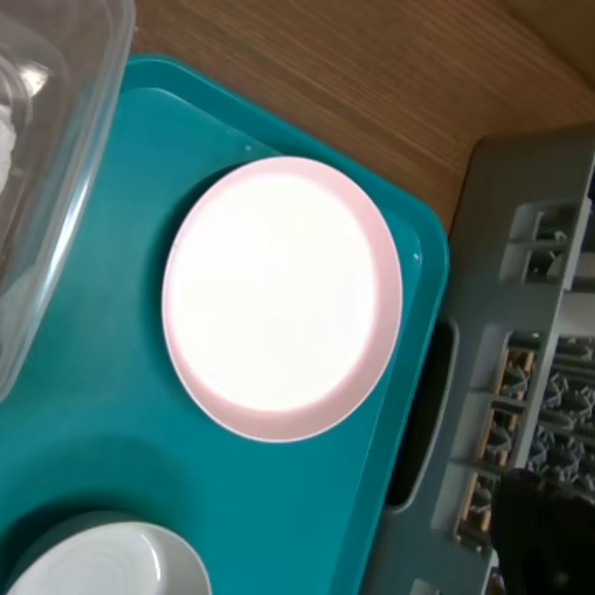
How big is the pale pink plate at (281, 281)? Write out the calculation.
True size ≈ 18.9 cm
Edge pixels: (281, 157), (281, 440)
Apparent size = 440 - 157 = 283 px
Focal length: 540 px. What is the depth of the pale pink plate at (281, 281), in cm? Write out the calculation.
Depth = focal length * true size / apparent size = 540 * 18.9 / 283 = 36.1 cm
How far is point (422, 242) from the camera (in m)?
0.425
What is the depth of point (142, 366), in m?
0.331
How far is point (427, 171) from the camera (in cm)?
43.4
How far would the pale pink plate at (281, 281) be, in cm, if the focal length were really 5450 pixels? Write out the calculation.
Depth = focal length * true size / apparent size = 5450 * 18.9 / 283 = 364.0 cm
